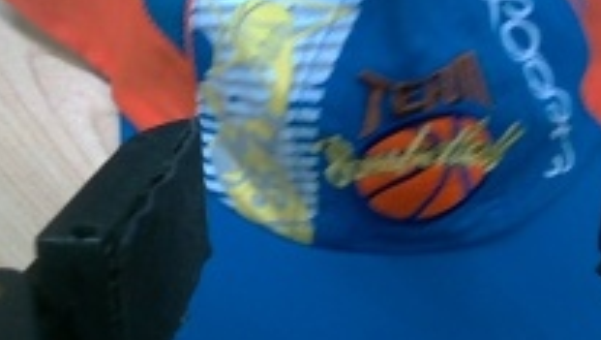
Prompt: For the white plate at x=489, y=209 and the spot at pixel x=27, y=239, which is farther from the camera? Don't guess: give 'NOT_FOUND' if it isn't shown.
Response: NOT_FOUND

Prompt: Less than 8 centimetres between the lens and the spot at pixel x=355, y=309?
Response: no

